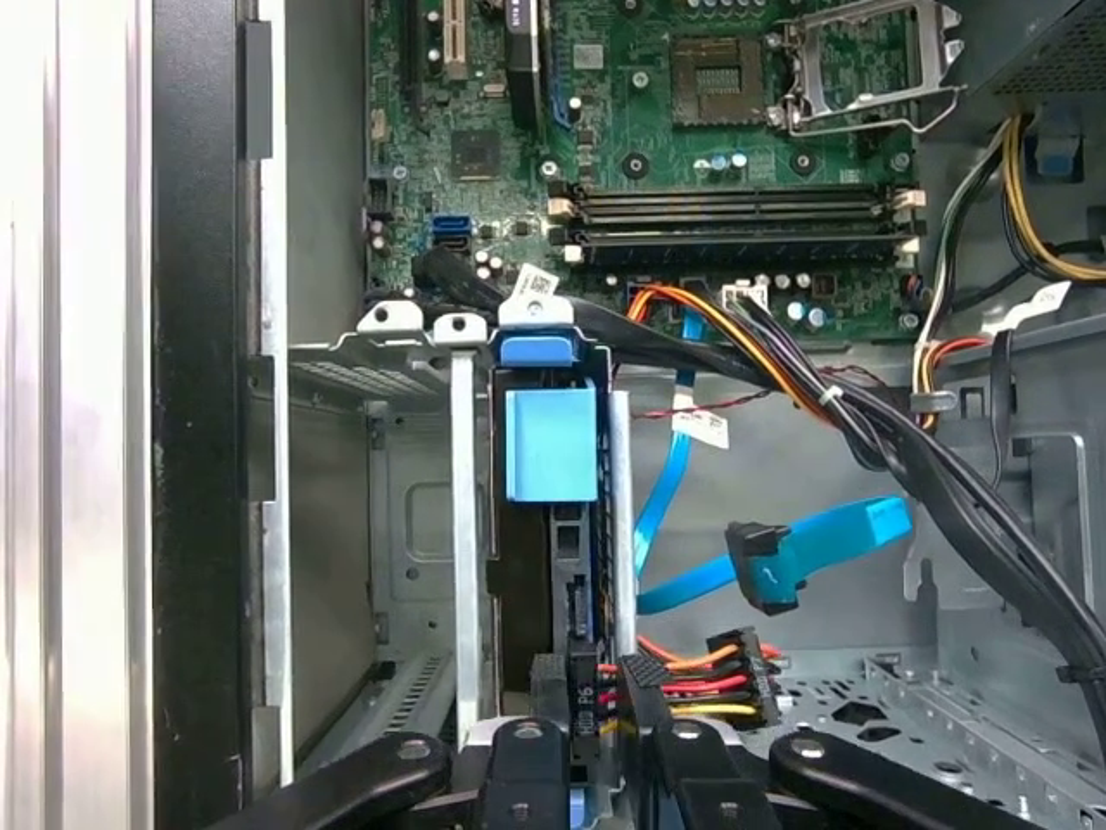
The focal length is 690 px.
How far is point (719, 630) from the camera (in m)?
0.314
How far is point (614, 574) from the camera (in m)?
0.170
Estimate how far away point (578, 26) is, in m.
0.308
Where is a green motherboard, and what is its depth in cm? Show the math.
Pixel: (659, 94)
Edge pixels: (370, 172), (915, 172)
Span in pixels = 915 − 370 = 545 px
True span ≈ 24.3 cm
Depth = focal length × true span / span in pixels = 690 × 24.3 / 545 = 30.8 cm
